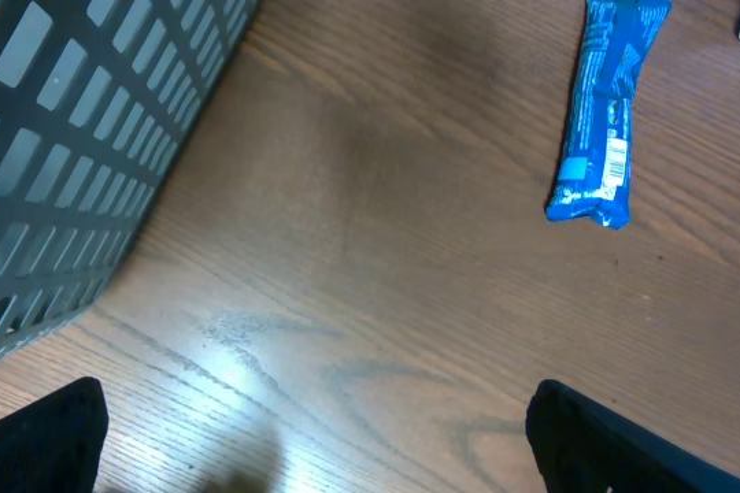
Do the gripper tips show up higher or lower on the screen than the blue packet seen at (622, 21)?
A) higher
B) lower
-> B
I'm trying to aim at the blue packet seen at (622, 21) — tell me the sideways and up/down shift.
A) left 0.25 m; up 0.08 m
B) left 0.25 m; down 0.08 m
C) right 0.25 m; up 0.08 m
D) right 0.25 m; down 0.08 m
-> C
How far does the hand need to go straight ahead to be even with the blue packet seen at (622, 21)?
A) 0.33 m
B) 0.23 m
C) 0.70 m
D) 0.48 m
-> A
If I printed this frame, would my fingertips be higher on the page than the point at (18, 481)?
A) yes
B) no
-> A
